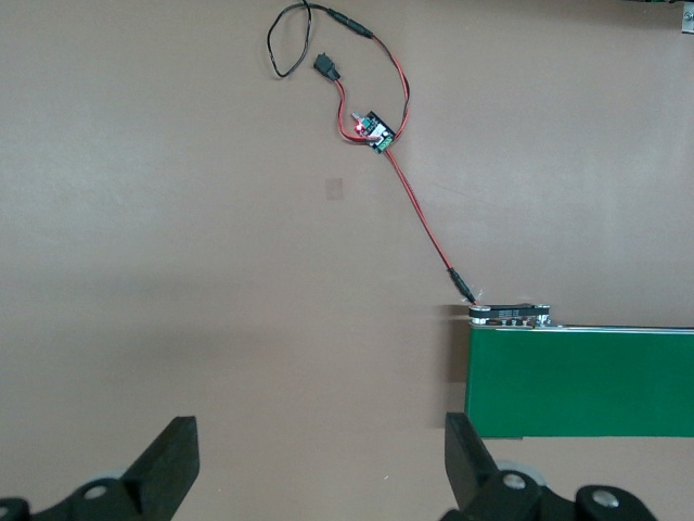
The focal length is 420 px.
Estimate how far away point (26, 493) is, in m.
0.60
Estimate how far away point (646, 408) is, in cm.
57.2
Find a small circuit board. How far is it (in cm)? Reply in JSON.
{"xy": [370, 127], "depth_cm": 57.0}
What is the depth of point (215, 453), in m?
0.62
